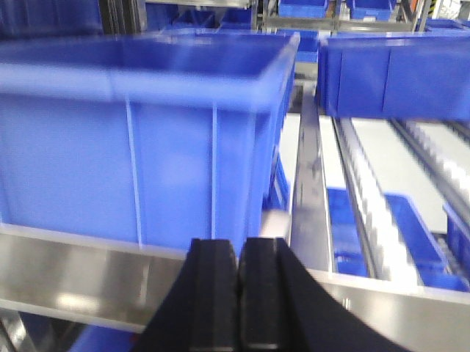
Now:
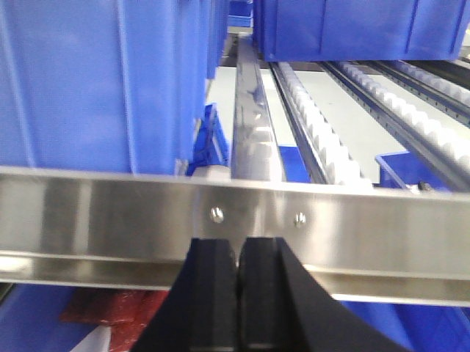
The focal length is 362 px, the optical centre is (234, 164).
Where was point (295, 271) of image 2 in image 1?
on the gripper
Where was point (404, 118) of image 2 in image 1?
[463, 191]
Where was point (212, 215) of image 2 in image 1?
hidden
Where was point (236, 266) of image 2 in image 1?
on the gripper
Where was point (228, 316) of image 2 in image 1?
on the gripper
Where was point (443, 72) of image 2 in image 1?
out of view
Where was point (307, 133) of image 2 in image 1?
[364, 209]
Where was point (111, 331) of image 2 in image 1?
out of view
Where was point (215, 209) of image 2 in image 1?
hidden
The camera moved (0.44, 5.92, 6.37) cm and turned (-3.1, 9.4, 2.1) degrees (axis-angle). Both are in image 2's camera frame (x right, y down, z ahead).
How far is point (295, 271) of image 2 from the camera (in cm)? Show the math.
Same point in image 1: it moves with the camera, so can't triangulate
Depth ≈ 9.0 cm
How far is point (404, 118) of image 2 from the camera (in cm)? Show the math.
Same point in image 1: (463, 191)
Lens distortion: small
With the camera's turn undone = (463, 191) rotated by (3.1, -9.4, -2.1) degrees = (387, 163)
Parallax in y = 163 - 118 = 45 px
Pixels from centre = 163 - 164 = -1 px
Depth = (focal length · move down - pixels from centre · move ahead) / parallax = (362 · 5.92 - (-1) · 6.37) / 45 = (2143.04 - (-6.37)) / 45 = 2149.41 / 45 = 47.8 cm
